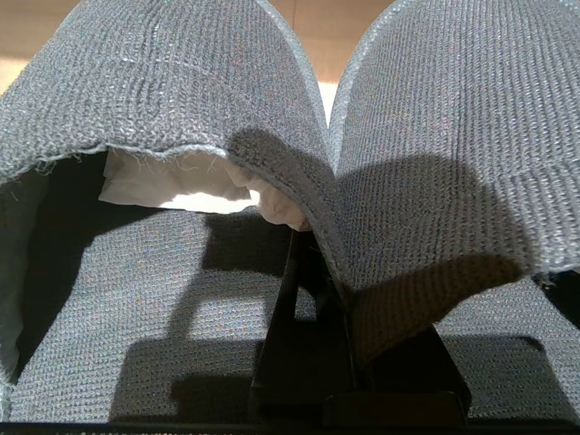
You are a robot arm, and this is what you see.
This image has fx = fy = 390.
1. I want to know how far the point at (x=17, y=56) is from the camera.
59.0 centimeters.
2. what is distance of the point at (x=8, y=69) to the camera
59.1 centimeters.
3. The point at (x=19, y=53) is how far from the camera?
59.0 centimeters.
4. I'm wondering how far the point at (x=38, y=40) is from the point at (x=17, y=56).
4.0 centimeters.
